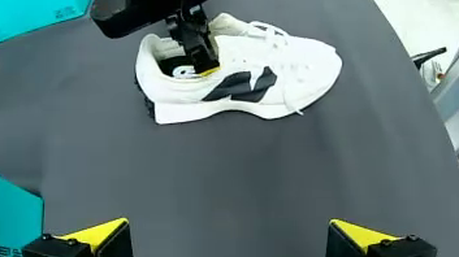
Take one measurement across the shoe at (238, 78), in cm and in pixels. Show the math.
Real size: about 12.1 cm
Endpoints: (236, 20), (240, 111)
Size in pixels = sqrt((240 - 236)^2 + (111 - 20)^2) = 91 px
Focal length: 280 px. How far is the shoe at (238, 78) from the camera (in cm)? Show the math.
Depth = focal length * real size / size in pixels = 280 * 12.1 / 91 = 37.2 cm
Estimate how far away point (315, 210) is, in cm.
32.0
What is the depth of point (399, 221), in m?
0.305
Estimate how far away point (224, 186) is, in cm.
33.8
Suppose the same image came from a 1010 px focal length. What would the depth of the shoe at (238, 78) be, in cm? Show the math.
Depth = focal length * real size / size in pixels = 1010 * 12.1 / 91 = 134.3 cm
